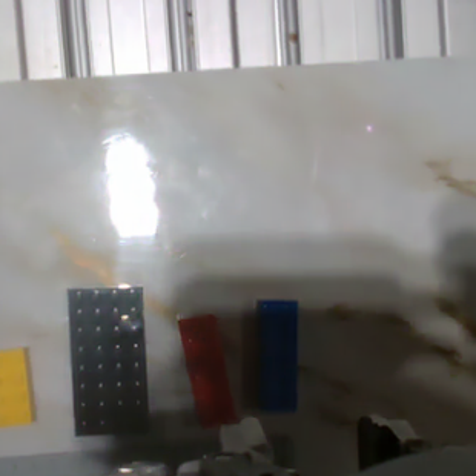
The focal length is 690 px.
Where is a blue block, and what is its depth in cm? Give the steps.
Location: (275, 312)
Endpoints: (277, 301), (277, 410)
Apparent size = 410 - 301 = 109 px
Actual size ~ 4.7 cm
Distance from the camera = focal length * actual size / apparent size = 690 * 4.7 / 109 = 29.8 cm
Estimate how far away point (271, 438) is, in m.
0.29
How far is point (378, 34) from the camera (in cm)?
30.0
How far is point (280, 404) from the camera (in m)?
0.30
